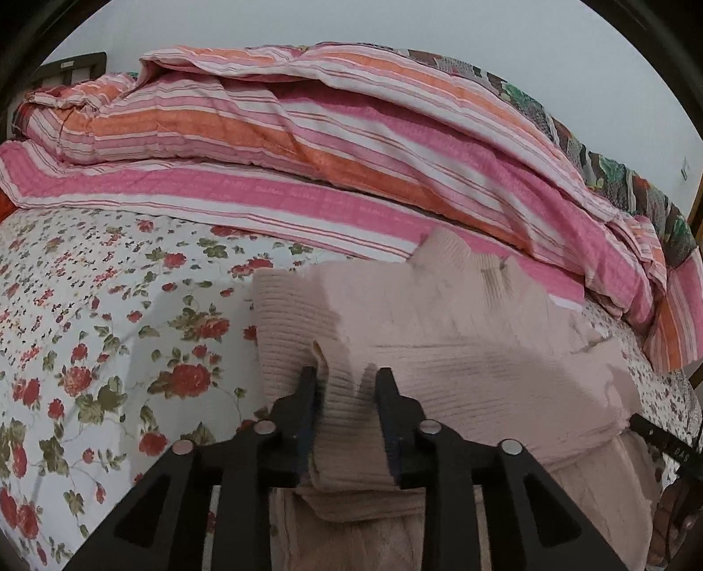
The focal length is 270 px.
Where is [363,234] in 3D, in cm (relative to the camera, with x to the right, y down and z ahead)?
(1.2, -5.1, 26.9)

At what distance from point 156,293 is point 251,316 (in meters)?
0.073

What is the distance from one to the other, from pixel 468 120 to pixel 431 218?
13.3cm

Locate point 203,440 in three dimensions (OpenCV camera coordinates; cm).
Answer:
(-6.7, 6.9, 9.5)

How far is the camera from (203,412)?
0.106 m

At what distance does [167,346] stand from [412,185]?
0.283 meters

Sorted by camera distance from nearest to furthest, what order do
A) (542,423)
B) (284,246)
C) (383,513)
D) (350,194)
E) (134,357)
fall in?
(383,513), (134,357), (542,423), (284,246), (350,194)

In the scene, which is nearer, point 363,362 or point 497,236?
point 363,362

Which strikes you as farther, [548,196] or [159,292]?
[548,196]

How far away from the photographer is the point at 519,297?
24.9 cm

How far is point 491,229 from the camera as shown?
32.2 cm

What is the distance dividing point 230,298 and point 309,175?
197mm

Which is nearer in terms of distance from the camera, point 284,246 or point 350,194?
point 284,246

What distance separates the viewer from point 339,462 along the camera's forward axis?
3.57 inches

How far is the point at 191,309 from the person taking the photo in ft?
0.500

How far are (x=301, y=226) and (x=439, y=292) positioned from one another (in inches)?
5.58

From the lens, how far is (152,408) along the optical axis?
0.315 ft

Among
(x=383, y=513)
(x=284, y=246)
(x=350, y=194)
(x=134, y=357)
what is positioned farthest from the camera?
(x=350, y=194)

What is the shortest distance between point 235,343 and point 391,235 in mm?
191

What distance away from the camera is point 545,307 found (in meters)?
0.255

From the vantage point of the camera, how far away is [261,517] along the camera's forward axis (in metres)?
0.042

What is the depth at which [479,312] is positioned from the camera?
0.215 metres

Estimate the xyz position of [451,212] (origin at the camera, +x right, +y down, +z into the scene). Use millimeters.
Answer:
(123, -92, 313)
